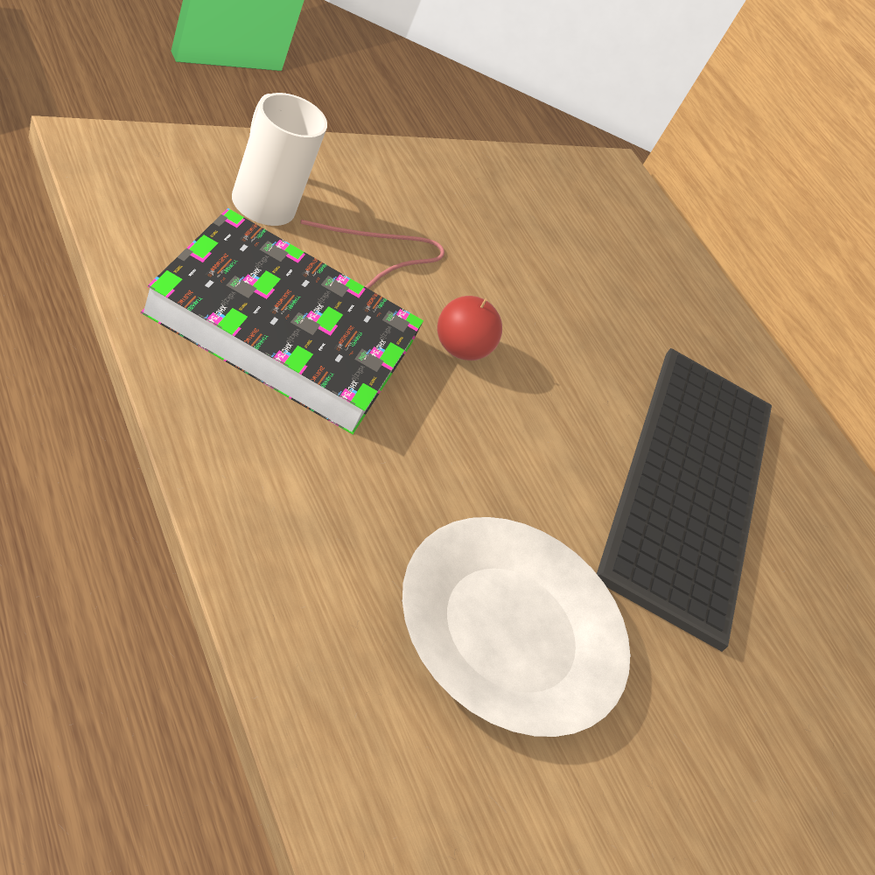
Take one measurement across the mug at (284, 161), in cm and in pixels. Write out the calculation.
Physical span: about 6.5 cm
Edge pixels: (246, 147), (310, 171)
Span in the image = sqrt((310 - 246)^2 + (171 - 147)^2) = 68 px
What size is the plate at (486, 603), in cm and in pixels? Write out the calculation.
Physical span: about 20.0 cm
Edge pixels: (417, 549), (615, 703)
Span in the image = sqrt((615 - 417)^2 + (703 - 549)^2) = 251 px
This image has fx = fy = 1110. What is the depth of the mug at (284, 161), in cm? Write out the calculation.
Depth = focal length * physical span / span in the image = 1110 * 6.5 / 68 = 106.1 cm
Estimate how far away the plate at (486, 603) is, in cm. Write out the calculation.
Depth = focal length * physical span / span in the image = 1110 * 20.0 / 251 = 88.4 cm
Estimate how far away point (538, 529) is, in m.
0.973
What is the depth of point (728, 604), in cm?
100.9
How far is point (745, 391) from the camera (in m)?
1.231
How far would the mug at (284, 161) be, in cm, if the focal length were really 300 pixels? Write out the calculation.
Depth = focal length * physical span / span in the image = 300 * 6.5 / 68 = 28.7 cm
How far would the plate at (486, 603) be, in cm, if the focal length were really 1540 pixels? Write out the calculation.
Depth = focal length * physical span / span in the image = 1540 * 20.0 / 251 = 122.7 cm
